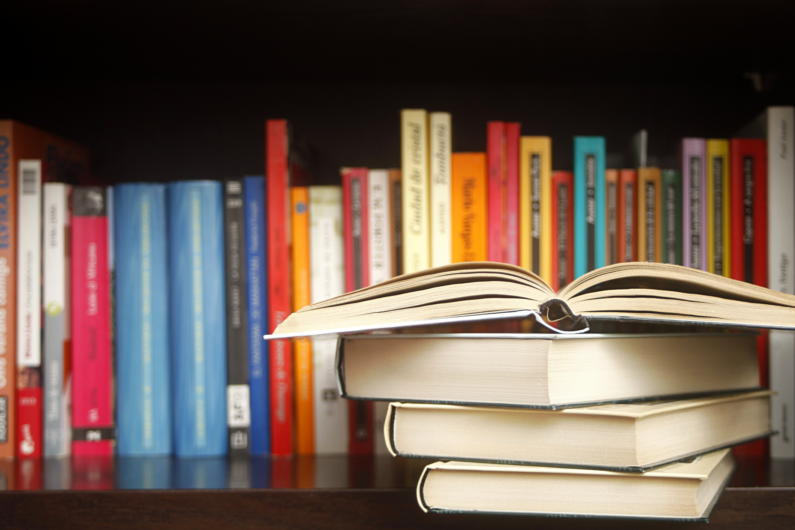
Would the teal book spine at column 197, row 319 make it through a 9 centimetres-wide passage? yep
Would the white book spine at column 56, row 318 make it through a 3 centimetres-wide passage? yep
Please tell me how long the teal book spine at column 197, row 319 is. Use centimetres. roughly 19.4 centimetres
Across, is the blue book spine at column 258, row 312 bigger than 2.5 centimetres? nope
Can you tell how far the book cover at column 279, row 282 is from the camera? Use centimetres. roughly 47.0 centimetres
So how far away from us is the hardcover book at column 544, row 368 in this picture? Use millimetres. roughly 343 millimetres
